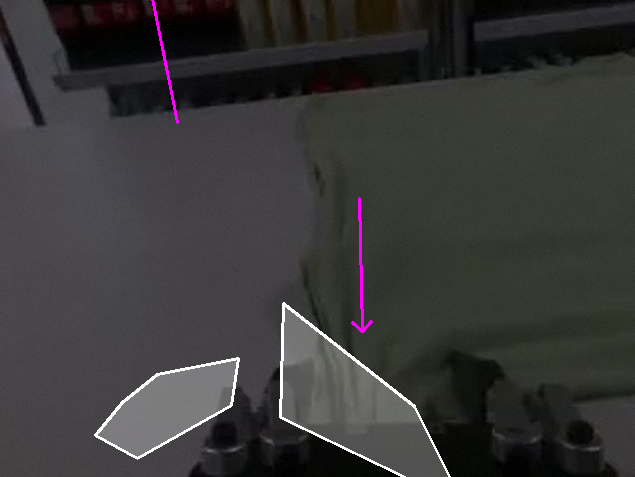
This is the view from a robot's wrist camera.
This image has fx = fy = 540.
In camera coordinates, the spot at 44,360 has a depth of 10.8 inches.
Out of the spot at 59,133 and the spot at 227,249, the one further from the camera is the spot at 59,133.
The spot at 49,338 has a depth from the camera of 11.3 inches.
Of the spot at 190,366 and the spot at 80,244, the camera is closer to the spot at 190,366.
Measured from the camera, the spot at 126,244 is 13.9 inches away.
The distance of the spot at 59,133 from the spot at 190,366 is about 15.3 inches.
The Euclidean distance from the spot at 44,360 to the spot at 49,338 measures 0.6 inches.
